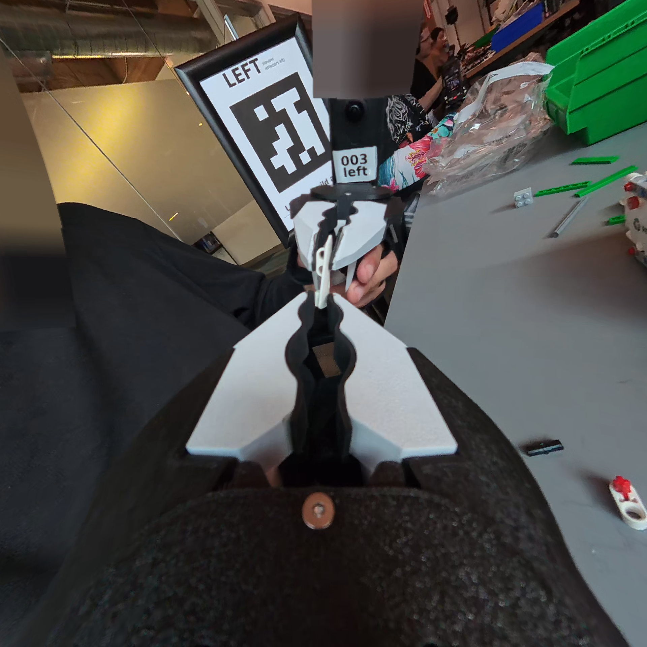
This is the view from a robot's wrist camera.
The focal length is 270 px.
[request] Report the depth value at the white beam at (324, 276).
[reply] 14.6 cm
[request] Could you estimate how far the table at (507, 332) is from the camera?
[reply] 20.8 cm
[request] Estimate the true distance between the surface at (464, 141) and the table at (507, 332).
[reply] 44.6 cm
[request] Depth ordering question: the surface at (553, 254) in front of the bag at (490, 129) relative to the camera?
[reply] Yes
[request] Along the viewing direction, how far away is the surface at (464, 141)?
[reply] 48.5 cm
